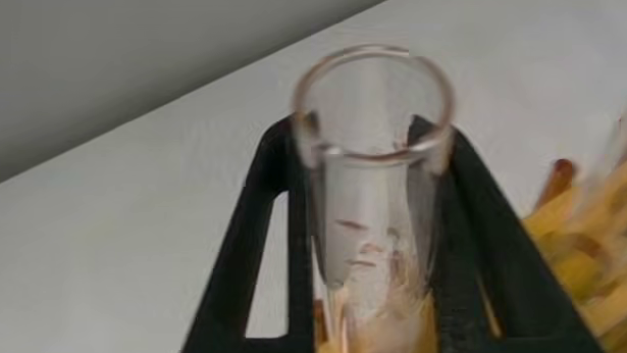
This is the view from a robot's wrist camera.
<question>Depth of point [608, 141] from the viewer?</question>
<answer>30 cm</answer>
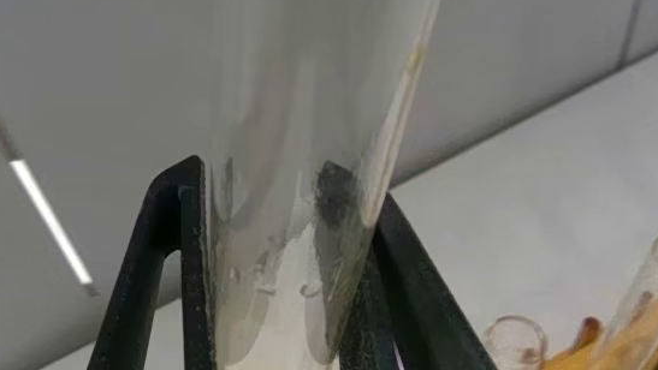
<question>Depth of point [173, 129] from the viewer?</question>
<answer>41 cm</answer>
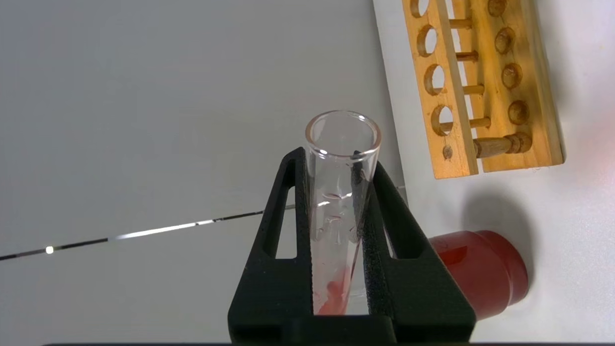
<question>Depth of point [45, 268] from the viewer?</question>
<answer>34 cm</answer>
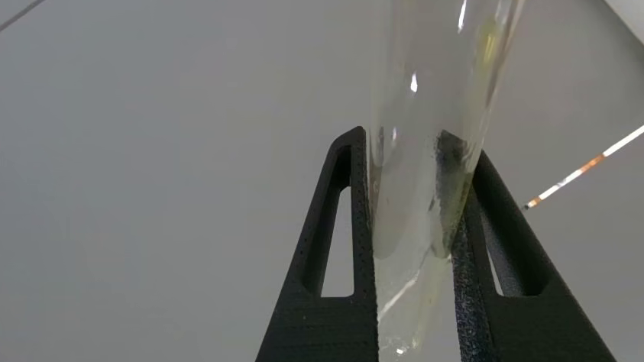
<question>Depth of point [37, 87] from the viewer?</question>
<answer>47 cm</answer>
